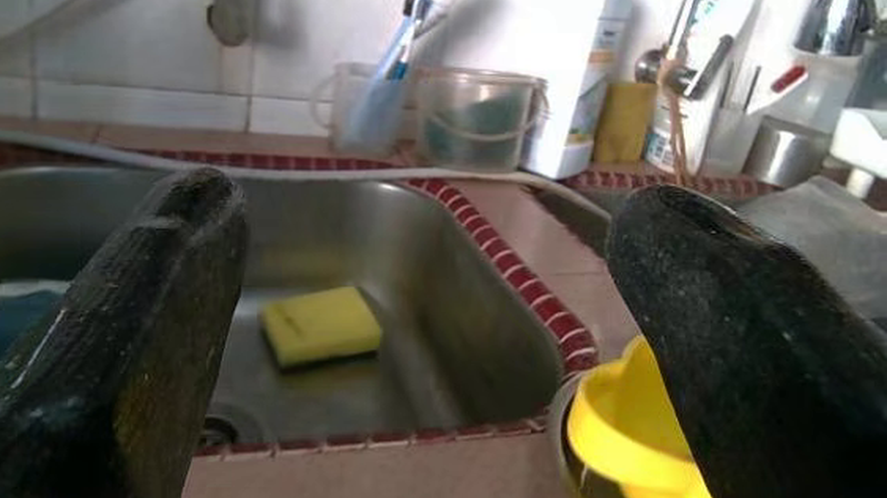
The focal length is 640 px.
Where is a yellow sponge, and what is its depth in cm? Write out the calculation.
Location: (331, 323)
Endpoints: (268, 337), (372, 316)
Span in pixels = √((372 − 268)² + (337 − 316)²) = 106 px
Real span ≈ 9.5 cm
Depth = focal length × real span / span in pixels = 640 × 9.5 / 106 = 57.4 cm
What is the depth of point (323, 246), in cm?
59.3
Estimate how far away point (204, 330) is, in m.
0.080
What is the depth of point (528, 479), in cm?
26.2
